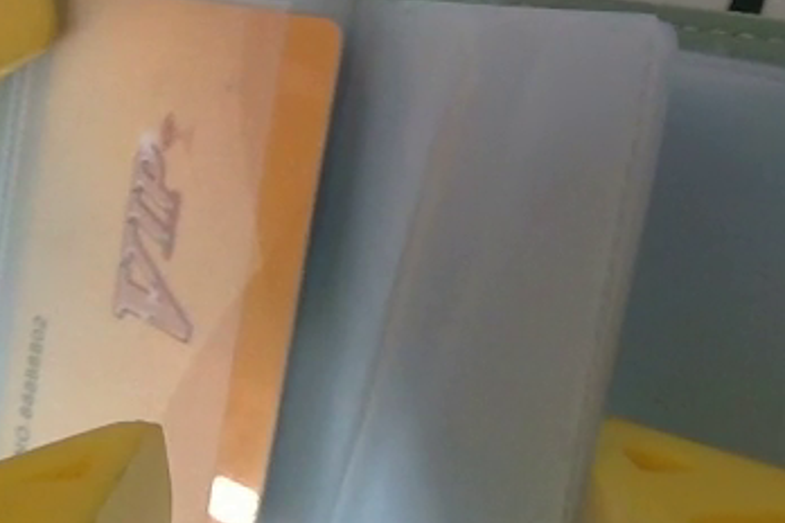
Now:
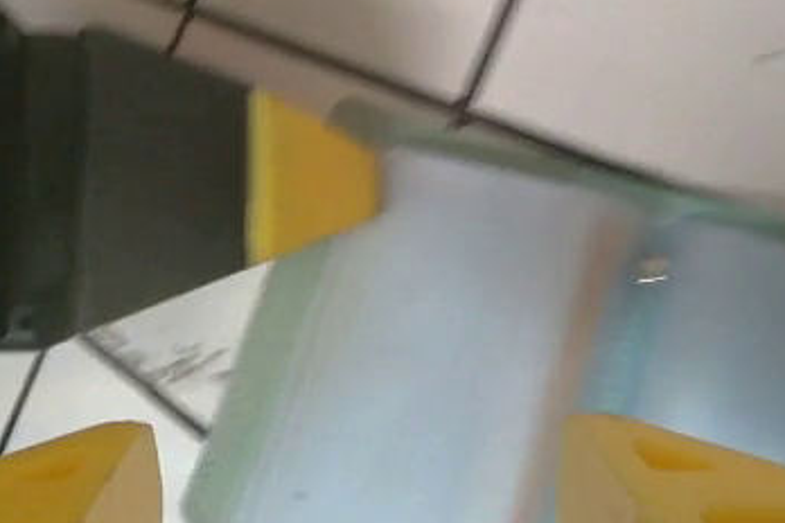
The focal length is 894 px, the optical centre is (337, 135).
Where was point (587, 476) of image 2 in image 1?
on the gripper
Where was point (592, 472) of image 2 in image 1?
on the gripper
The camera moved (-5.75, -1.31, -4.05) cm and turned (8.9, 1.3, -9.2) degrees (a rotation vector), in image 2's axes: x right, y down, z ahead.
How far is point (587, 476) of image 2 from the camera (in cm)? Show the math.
In image 1: it moves with the camera, so can't triangulate
Depth ≈ 8.2 cm
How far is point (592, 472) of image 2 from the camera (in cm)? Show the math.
In image 1: it moves with the camera, so can't triangulate
Depth ≈ 8.1 cm
